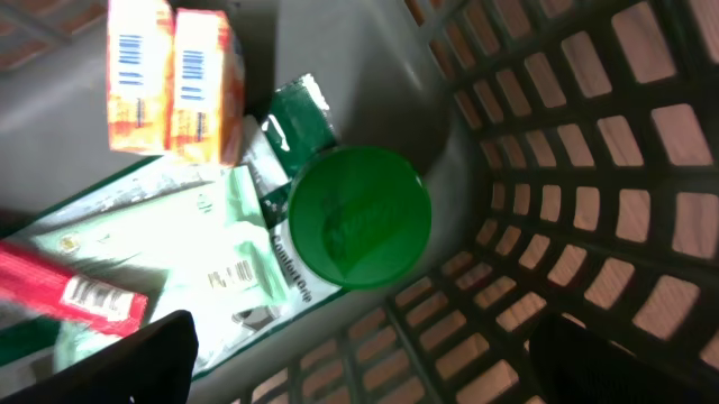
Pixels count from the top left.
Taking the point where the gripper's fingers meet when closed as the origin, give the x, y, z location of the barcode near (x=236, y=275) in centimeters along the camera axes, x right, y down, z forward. (-7.2, 0.9, 11.7)
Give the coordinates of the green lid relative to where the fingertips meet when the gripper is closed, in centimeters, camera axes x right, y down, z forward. (0.1, -3.2, 6.4)
